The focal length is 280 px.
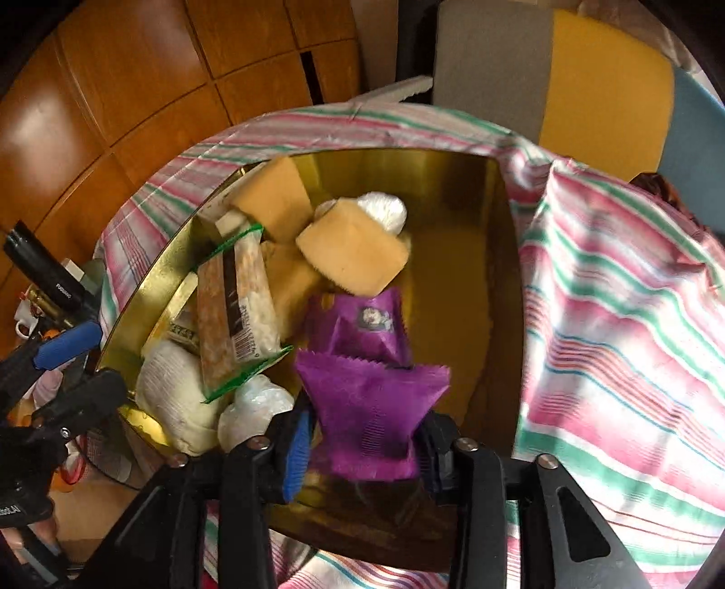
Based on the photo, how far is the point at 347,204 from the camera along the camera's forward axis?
0.146m

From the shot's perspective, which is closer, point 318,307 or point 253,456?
point 253,456

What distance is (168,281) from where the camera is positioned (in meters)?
0.211

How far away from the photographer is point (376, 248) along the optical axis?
14.8 cm

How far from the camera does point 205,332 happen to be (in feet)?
0.466

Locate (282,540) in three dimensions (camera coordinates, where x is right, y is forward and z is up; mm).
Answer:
(-45, 116, -128)

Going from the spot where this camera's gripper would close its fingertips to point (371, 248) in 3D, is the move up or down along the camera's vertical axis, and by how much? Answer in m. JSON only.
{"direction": "up", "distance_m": 0.073}

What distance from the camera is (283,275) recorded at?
16.4cm

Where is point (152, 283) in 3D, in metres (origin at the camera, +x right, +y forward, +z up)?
(-0.184, 0.194, 0.029)

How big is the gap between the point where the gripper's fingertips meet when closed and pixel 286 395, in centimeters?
4.1

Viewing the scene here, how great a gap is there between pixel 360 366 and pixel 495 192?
0.623 feet

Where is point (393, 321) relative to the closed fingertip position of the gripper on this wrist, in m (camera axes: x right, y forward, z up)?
(0.017, 0.022, 0.034)

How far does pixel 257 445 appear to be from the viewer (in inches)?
3.09

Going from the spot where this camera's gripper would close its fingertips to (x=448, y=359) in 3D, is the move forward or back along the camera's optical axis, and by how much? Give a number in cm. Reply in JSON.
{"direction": "forward", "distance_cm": 3.5}

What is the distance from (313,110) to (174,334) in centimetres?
51.2

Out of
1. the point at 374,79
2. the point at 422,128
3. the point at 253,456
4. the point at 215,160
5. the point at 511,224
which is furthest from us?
the point at 374,79

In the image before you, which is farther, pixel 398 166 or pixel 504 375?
pixel 398 166

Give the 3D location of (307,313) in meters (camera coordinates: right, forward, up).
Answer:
(-0.031, 0.161, 0.002)

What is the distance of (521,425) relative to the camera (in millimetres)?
135

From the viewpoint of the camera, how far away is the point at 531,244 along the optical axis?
0.180m

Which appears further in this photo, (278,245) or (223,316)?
(278,245)

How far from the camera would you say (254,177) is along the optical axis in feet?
0.596

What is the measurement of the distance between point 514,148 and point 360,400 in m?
0.353

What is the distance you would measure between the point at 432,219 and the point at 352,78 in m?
1.221

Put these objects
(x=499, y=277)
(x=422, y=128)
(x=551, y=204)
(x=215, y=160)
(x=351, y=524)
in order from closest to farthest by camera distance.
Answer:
(x=351, y=524) < (x=499, y=277) < (x=551, y=204) < (x=422, y=128) < (x=215, y=160)

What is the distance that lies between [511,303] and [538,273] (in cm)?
5.4

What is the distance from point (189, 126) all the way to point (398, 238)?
2.795ft
